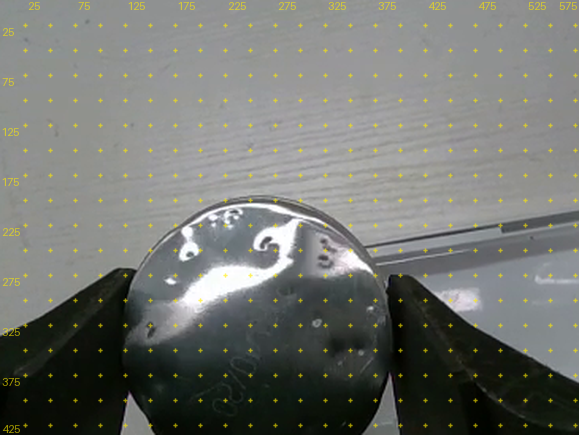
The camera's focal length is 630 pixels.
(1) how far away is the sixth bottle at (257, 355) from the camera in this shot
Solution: 12.3 centimetres
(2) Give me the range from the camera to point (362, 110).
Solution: 33.5 centimetres
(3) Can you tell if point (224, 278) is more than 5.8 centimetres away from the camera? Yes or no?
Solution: yes
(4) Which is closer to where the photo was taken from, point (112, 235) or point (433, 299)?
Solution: point (433, 299)
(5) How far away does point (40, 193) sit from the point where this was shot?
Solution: 34.1 centimetres
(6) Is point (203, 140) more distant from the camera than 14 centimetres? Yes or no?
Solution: yes
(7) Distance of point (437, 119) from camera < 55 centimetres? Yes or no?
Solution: yes
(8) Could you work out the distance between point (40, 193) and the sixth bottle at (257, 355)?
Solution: 25.8 centimetres
